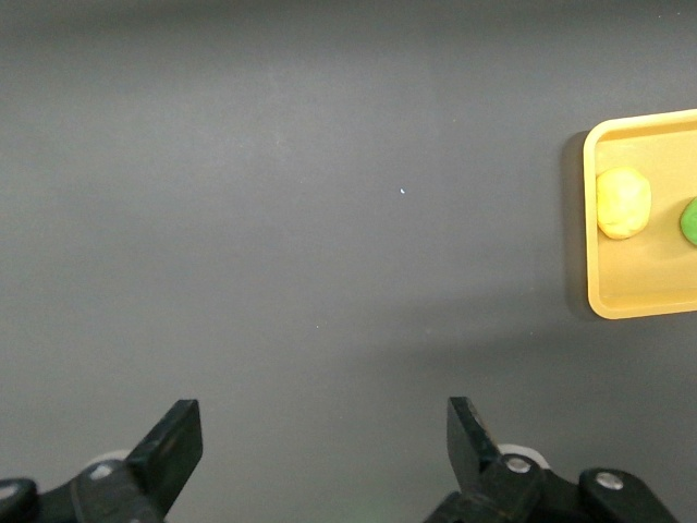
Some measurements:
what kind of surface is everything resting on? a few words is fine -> a plain grey flat surface
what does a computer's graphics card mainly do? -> it mainly handles rendering images and video for the display.
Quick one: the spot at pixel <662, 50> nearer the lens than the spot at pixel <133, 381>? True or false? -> true
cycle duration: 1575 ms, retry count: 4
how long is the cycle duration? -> the cycle duration is 1575 ms.
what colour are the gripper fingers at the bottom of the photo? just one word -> black
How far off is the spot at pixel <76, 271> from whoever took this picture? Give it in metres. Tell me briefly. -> From the viewpoint of this photo, the spot at pixel <76, 271> is 0.609 m away.
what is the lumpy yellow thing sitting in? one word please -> tray
